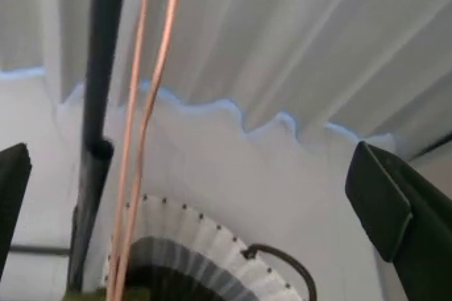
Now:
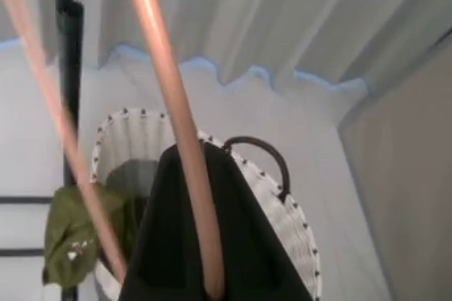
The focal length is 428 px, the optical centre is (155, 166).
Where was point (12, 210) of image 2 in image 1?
[16, 259]
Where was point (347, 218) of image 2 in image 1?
[363, 289]
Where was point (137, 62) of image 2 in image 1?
[159, 100]
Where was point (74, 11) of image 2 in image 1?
[103, 152]
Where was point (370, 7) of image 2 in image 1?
[414, 73]
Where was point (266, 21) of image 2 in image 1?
[301, 78]
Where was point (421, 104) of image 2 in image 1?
out of view
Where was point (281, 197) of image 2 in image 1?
out of view
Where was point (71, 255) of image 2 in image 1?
out of view
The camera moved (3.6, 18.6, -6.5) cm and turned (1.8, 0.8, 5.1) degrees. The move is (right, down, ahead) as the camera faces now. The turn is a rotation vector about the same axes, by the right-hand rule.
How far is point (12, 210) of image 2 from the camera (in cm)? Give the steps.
In image 1: (16, 259)
Lens distortion: small
Corrected for the turn = (16, 259) rotated by (-1.8, -0.8, -5.1) degrees = (18, 286)
Disparity in y = 286 - 210 = 76 px
Pixels from centre = 286 - 166 = 120 px
Depth = (focal length × move down - pixels from centre × move ahead) / disparity = (428 × 18.6 - 120 × (-6.5)) / 76 = (7960.8 - (-780)) / 76 = 8740.8 / 76 = 115.0 cm
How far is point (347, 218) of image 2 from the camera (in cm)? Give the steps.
In image 1: (363, 289)
Lens distortion: small
Corrected for the turn = (363, 289) rotated by (-1.8, -0.8, -5.1) degrees = (368, 284)
Disparity in y = 284 - 218 = 66 px
Pixels from centre = 284 - 166 = 118 px
Depth = (focal length × move down - pixels from centre × move ahead) / disparity = (428 × 18.6 - 118 × (-6.5)) / 66 = (7960.8 - (-767)) / 66 = 8727.8 / 66 = 132.2 cm
